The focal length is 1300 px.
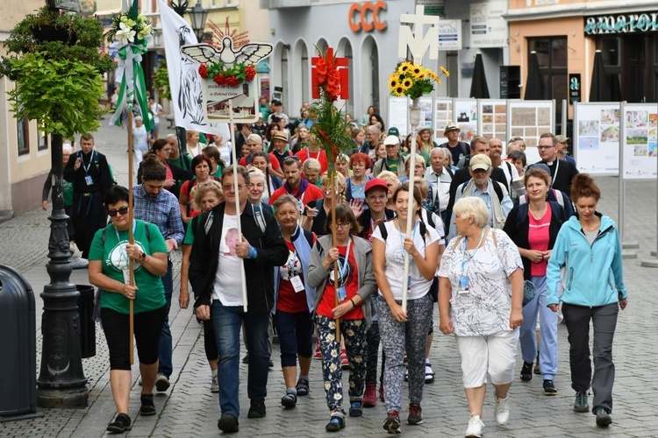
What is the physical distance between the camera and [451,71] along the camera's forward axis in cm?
4191

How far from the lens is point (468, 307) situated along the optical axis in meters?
8.81

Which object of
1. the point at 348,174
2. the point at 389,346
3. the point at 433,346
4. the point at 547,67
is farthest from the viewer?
the point at 547,67

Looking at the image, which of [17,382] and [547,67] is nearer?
[17,382]

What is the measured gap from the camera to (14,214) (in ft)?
83.3

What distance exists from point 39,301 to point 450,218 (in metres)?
4.89

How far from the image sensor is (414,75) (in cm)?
973

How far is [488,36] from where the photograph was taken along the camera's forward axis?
39.2 m

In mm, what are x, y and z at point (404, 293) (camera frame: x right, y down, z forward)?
(520, 520, 8984)

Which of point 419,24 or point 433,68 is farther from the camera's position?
point 433,68

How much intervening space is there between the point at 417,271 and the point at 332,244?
0.69 metres

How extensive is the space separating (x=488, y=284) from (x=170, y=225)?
9.73 ft

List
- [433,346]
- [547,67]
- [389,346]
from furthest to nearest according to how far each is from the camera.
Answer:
[547,67] → [433,346] → [389,346]

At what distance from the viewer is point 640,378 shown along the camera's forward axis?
34.7 feet

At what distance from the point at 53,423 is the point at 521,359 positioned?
4358mm

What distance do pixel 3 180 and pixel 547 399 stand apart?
1703 cm

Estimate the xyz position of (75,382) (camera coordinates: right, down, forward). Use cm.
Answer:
(-192, 124, 985)

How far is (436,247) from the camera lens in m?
9.31

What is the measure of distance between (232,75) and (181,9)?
38.4 feet

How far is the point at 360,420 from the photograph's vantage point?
30.7ft

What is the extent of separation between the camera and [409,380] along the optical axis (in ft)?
30.4

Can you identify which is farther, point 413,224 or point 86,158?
point 86,158

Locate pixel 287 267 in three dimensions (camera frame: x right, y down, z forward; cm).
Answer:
(-32, 38, 1000)
